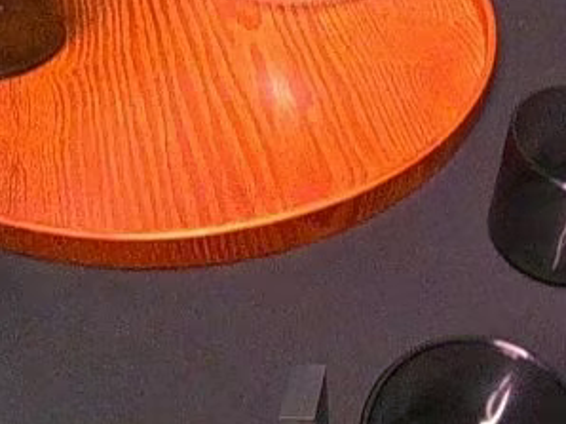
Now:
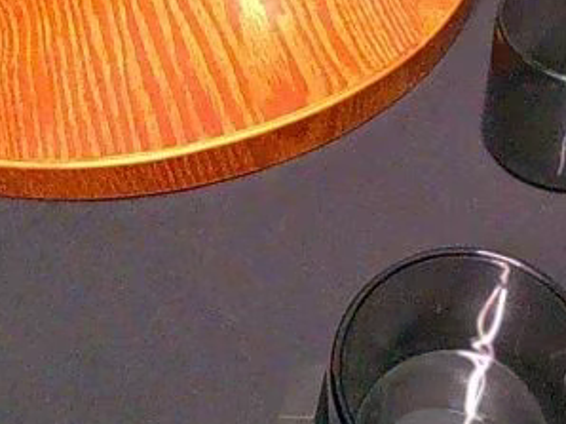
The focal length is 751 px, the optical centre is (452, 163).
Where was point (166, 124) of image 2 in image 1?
[203, 203]
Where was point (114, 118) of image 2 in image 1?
[156, 194]
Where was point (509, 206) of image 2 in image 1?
[511, 297]
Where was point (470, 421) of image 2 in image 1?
out of view
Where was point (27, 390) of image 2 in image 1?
out of view
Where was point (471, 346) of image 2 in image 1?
out of view
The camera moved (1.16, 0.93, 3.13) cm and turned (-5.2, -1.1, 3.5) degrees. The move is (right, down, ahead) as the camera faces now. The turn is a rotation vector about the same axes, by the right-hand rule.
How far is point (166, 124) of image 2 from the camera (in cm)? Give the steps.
In image 1: (203, 203)
Lens distortion: small
Corrected for the turn = (203, 203) rotated by (5.2, 1.1, -3.5) degrees = (220, 149)
Parallax in x = 220 - 166 = 54 px
Pixels from centre = 220 - 452 = -232 px
Depth = (focal length · move right - pixels from centre · move ahead) / parallax = (751 · 1.16 - (-232) · 3.13) / 54 = (871.16 - (-726.16)) / 54 = 1597.32 / 54 = 29.6 cm
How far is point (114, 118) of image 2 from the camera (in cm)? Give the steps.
In image 1: (156, 194)
Lens distortion: small
Corrected for the turn = (156, 194) rotated by (5.2, 1.1, -3.5) degrees = (173, 143)
Parallax in x = 173 - 114 = 59 px
Pixels from centre = 173 - 452 = -279 px
Depth = (focal length · move right - pixels from centre · move ahead) / parallax = (751 · 1.16 - (-279) · 3.13) / 59 = (871.16 - (-873.27)) / 59 = 1744.43 / 59 = 29.6 cm
